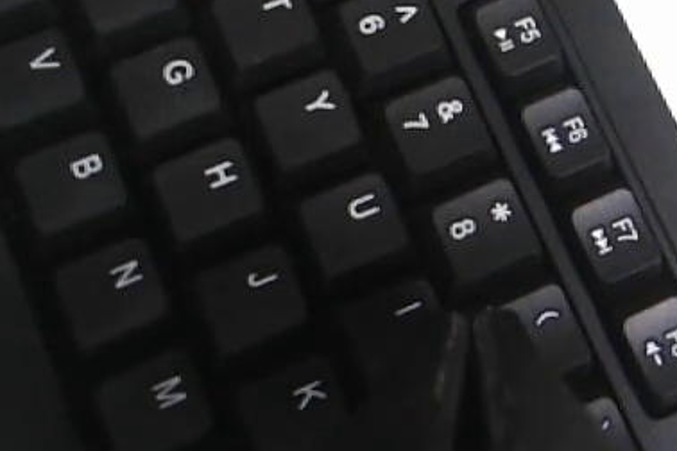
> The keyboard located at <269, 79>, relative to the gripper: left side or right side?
left
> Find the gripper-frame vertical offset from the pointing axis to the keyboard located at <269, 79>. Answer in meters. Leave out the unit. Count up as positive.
0.037
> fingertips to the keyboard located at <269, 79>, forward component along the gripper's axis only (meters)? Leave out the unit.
0.043
